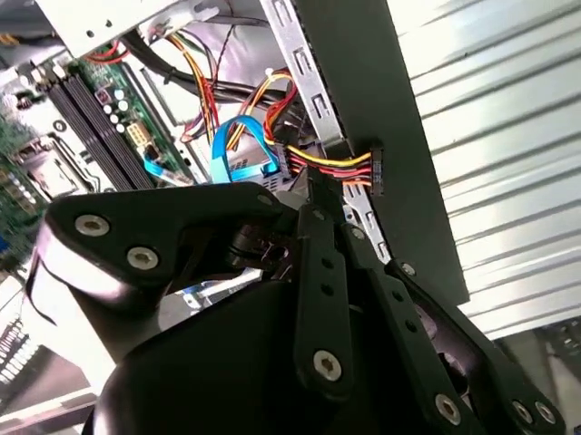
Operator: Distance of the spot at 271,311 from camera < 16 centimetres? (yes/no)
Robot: Yes.
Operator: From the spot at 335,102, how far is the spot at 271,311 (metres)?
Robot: 0.125 metres.
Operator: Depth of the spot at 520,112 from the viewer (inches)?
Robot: 13.9 inches.
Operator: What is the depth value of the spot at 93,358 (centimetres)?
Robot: 6.5 centimetres.
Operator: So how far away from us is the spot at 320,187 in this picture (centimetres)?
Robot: 15.2 centimetres.
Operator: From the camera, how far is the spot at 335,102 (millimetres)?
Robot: 175 millimetres.
